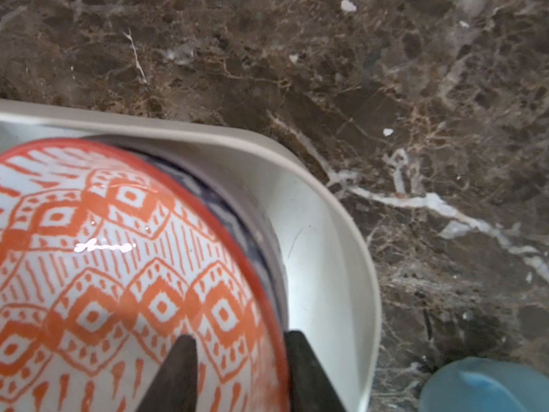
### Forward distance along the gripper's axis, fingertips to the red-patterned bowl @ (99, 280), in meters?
0.037

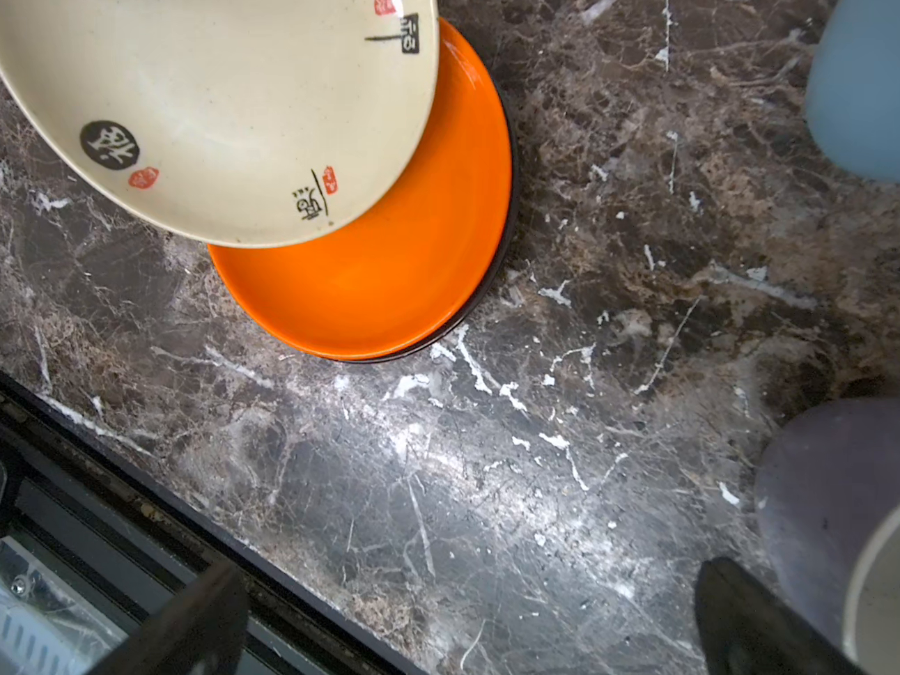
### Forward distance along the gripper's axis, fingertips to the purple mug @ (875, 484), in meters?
0.026

